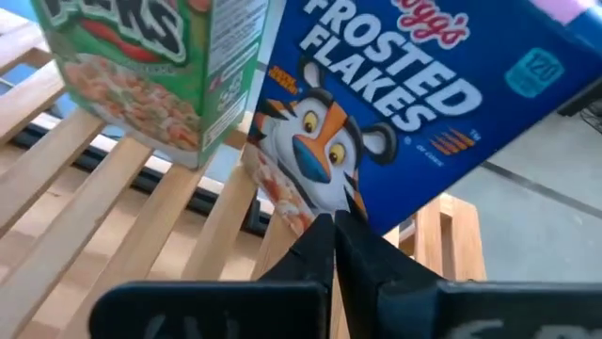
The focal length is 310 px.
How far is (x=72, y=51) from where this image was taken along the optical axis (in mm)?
114

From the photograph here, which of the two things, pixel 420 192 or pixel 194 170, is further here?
pixel 194 170

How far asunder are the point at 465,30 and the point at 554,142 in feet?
9.84

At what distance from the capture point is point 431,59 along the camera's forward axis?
0.07 m

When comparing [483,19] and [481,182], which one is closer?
[483,19]

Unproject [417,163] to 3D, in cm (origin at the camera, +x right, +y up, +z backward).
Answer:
(2.9, 0.2, -8.0)

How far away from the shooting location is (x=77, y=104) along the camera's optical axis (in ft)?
0.48

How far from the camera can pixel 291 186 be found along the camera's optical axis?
12.5cm

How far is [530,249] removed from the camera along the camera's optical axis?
65.48 inches

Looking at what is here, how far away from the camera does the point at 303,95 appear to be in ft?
0.32

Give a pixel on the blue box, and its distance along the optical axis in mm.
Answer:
(395,104), 77 mm

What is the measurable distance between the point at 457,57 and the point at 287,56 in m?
0.05

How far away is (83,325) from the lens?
10.3 centimetres

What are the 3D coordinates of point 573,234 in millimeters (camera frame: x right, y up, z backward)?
(1626, -390, -1844)

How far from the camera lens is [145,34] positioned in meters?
0.09

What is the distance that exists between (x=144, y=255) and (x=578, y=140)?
10.927 feet

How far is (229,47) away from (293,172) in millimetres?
50

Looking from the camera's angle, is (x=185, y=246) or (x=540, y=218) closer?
(x=185, y=246)
